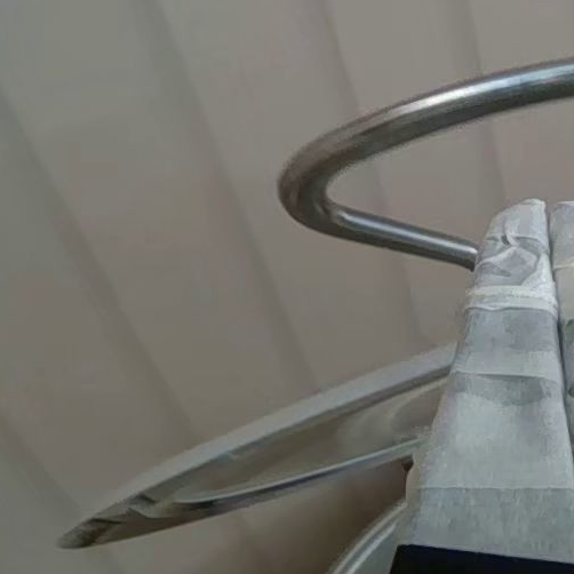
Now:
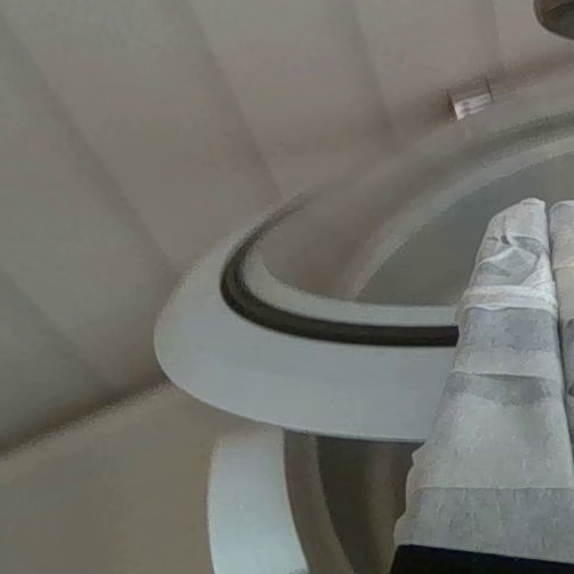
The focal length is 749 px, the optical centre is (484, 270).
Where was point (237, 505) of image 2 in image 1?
out of view
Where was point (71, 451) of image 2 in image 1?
out of view
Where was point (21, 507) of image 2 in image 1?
out of view
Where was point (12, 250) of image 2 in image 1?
out of view
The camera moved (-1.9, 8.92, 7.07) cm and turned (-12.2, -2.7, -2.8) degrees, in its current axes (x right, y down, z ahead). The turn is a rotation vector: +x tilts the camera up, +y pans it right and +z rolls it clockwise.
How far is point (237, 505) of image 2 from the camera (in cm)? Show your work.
In image 1: out of view, so can't triangulate
Depth by eye ≈ 31.9 cm
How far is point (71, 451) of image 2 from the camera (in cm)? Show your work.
In image 1: out of view, so can't triangulate
Depth by eye ≈ 46.0 cm
